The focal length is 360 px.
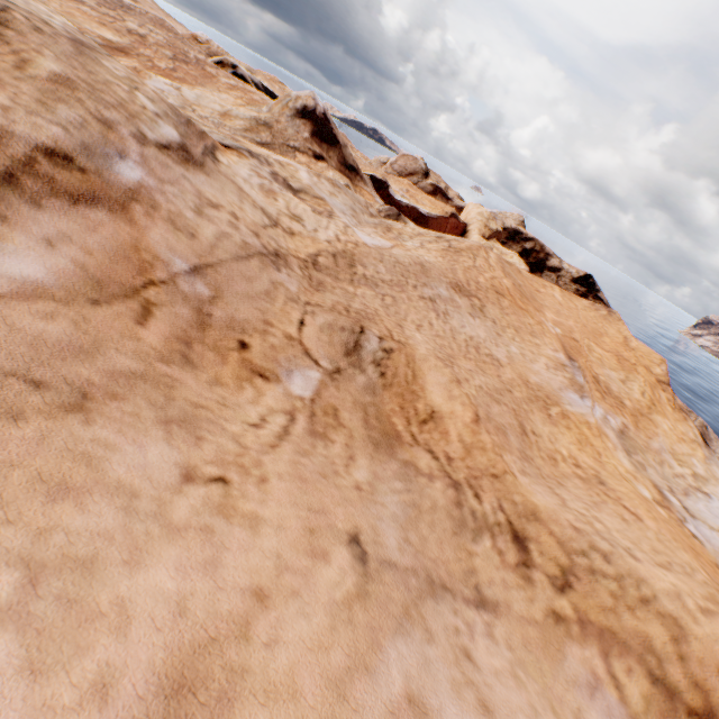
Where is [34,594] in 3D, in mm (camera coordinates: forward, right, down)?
(1490, -1348, 976)

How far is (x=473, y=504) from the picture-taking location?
180 inches

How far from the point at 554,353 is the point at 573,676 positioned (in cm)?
672

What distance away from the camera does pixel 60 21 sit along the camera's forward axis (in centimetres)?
599

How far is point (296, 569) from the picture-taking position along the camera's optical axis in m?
2.55

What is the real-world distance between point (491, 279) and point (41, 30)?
390 inches

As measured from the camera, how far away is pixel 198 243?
5000mm

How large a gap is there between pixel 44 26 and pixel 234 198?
3.15 metres

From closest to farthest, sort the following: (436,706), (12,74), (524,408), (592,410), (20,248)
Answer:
1. (436,706)
2. (20,248)
3. (12,74)
4. (524,408)
5. (592,410)

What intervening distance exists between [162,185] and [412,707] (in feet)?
20.3

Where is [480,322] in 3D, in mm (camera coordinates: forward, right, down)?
(8664, 2911, -880)

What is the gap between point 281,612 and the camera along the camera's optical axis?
221cm

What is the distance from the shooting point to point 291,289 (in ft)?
19.7

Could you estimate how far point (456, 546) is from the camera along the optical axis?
162 inches

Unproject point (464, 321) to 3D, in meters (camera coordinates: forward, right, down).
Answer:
(8.41, 2.46, -0.88)

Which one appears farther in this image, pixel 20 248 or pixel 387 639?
pixel 20 248

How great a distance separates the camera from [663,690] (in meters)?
3.50

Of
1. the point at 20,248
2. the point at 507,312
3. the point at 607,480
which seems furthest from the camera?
the point at 507,312

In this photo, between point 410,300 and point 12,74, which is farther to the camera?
point 410,300

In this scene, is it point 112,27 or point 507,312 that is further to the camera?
point 112,27

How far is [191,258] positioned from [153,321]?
1.35 meters

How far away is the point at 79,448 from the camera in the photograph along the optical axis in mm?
2148

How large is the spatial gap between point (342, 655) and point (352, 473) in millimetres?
1999
